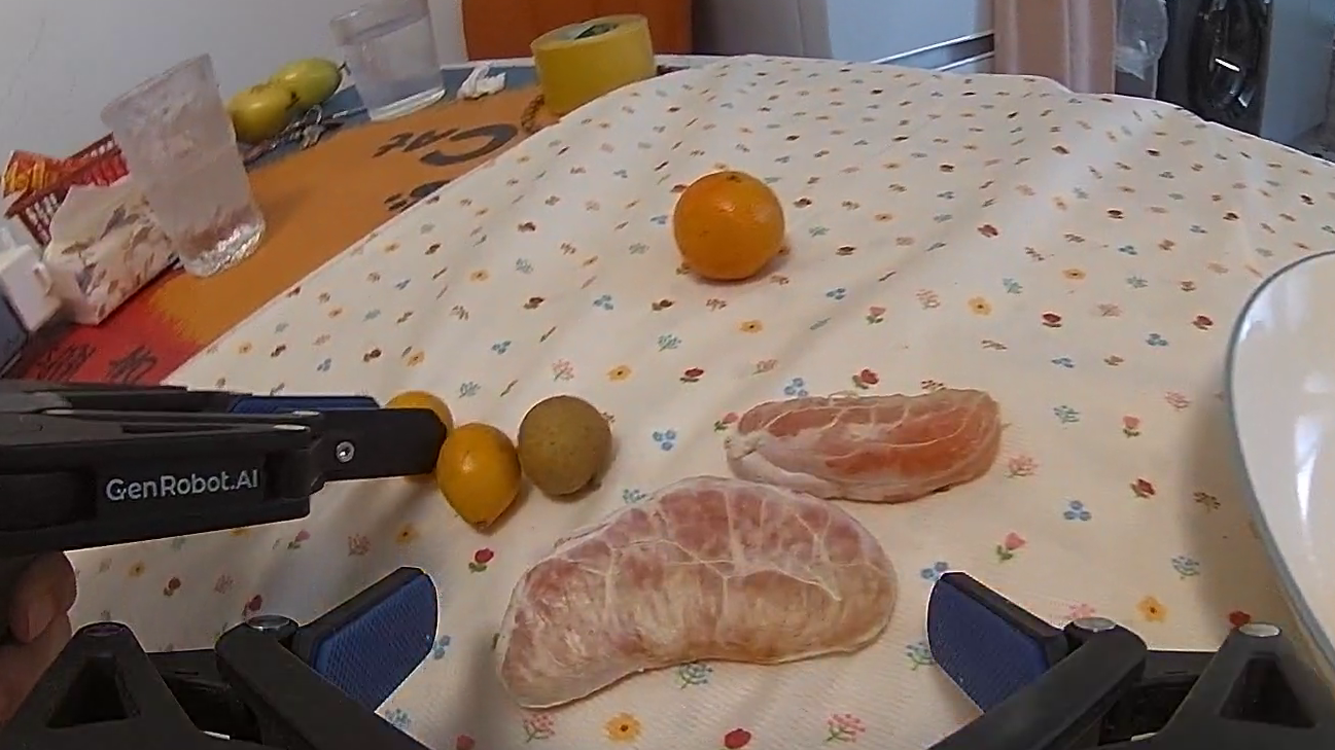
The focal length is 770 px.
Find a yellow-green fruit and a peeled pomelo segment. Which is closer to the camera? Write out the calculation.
Yellow-green fruit: pixel (562, 434), depth ≈ 20.4 cm
Peeled pomelo segment: pixel (865, 449), depth ≈ 18.0 cm
Compare the depths: 18.0 < 20.4
Closer to the camera: peeled pomelo segment
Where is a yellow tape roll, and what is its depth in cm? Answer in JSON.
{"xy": [591, 59], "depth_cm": 45.6}
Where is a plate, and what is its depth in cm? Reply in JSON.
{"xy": [1328, 476], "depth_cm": 14.7}
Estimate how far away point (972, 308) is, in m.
0.240
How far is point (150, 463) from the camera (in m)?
0.113
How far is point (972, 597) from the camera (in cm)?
11.6
